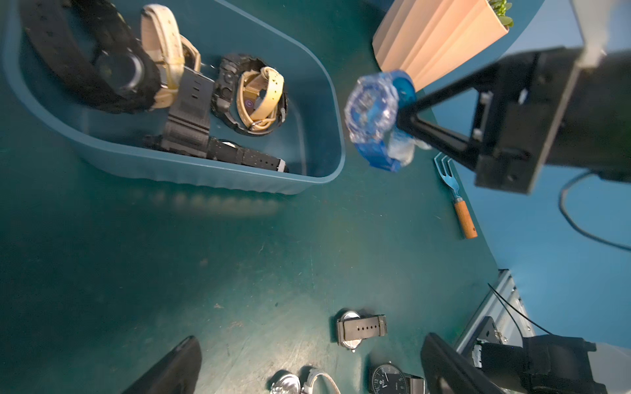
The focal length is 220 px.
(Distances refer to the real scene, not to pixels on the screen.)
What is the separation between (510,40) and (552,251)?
0.454m

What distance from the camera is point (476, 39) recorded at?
1.241ft

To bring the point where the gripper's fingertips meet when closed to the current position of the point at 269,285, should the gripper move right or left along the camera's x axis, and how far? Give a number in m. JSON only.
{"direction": "left", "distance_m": 0.044}

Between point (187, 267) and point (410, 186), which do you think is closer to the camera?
point (187, 267)

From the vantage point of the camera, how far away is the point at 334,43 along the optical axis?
0.404 metres

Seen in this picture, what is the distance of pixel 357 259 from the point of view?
0.302 m

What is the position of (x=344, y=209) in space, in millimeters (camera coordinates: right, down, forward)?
(45, 1, 312)

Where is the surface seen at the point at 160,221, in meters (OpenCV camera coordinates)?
(-0.130, 0.010, 0.190)

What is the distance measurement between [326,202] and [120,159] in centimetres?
21.2

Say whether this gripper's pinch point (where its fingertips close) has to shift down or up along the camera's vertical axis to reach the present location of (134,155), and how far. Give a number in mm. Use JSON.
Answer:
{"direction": "up", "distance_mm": 83}

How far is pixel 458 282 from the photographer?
429mm

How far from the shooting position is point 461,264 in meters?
0.453

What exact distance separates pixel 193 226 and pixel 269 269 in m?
0.083

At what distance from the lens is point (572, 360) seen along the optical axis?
0.291m

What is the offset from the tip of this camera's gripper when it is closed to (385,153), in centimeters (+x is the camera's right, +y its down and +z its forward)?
(5.7, -9.1, 7.7)

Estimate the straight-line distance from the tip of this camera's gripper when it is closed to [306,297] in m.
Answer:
0.157

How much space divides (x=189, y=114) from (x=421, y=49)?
0.440 metres

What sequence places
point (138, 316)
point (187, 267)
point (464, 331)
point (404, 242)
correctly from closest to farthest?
point (138, 316) → point (187, 267) → point (404, 242) → point (464, 331)

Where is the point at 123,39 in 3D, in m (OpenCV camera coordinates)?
(-0.152, -0.128, 0.178)

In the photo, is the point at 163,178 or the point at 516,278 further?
the point at 516,278

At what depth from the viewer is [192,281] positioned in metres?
0.191

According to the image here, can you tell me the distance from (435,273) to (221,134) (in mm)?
399

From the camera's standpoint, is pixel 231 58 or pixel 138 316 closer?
pixel 138 316

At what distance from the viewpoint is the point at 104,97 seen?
15.7 cm

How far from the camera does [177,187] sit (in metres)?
0.203

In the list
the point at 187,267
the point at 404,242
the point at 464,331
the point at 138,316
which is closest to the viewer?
the point at 138,316

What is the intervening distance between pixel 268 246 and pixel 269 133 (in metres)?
0.121
